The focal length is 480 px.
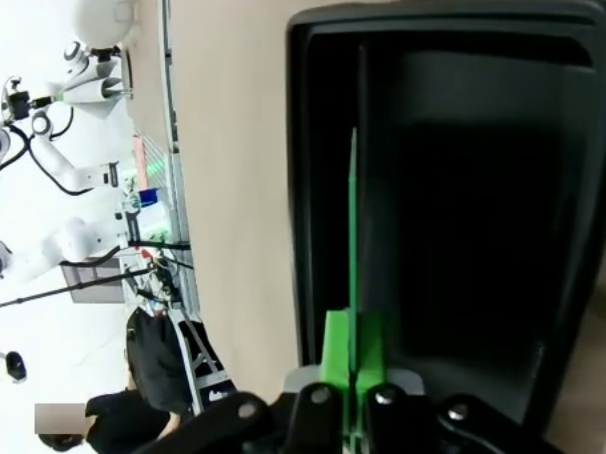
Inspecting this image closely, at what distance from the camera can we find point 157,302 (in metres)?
1.861

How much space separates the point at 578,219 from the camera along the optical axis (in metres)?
0.081

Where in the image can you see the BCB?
[354,228]

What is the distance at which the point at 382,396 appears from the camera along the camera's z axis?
0.106 m

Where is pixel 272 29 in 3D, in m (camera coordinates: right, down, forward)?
(-0.020, -0.116, 0.265)

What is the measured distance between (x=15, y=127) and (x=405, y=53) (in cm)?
159.7

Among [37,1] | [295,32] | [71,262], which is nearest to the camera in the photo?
[295,32]

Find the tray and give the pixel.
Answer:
[588, 145]

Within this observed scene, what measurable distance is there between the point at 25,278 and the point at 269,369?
1.392 metres

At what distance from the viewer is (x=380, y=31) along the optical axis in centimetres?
13.1

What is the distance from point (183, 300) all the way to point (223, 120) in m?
1.465

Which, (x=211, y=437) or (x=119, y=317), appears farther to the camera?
(x=119, y=317)

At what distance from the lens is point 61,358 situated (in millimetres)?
2724

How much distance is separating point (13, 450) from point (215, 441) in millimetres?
3550

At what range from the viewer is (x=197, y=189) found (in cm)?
51.2

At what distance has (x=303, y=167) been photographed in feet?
0.616

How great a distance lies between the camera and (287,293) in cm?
32.7

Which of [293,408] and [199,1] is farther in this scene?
[199,1]

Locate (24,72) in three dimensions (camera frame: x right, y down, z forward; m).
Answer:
(-1.679, -0.893, 2.405)
